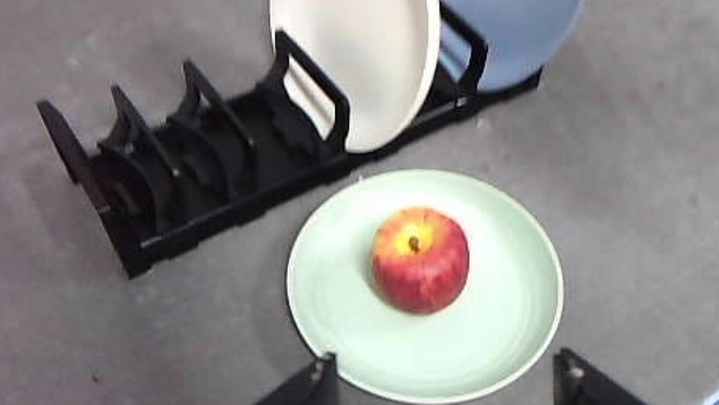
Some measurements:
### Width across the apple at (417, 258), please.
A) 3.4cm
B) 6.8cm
B

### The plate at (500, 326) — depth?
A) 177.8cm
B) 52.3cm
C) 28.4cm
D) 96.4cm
B

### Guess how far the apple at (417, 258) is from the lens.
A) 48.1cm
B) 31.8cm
A

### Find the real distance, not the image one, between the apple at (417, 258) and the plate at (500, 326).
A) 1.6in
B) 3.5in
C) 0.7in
B

